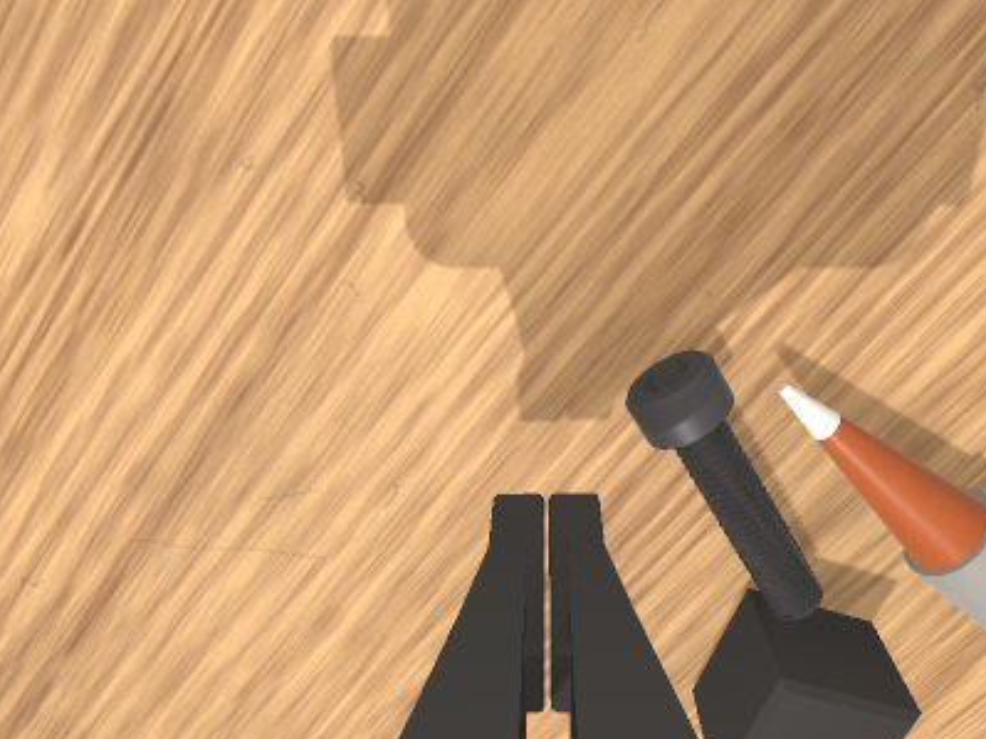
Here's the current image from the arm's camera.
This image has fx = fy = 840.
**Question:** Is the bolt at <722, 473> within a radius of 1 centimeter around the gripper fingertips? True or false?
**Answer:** False.

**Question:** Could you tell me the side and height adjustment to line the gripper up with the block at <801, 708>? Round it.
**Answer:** 4 centimeters to the right and 4 centimeters down.

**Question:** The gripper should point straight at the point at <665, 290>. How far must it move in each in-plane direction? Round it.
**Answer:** 2 centimeters to the right and 3 centimeters up.

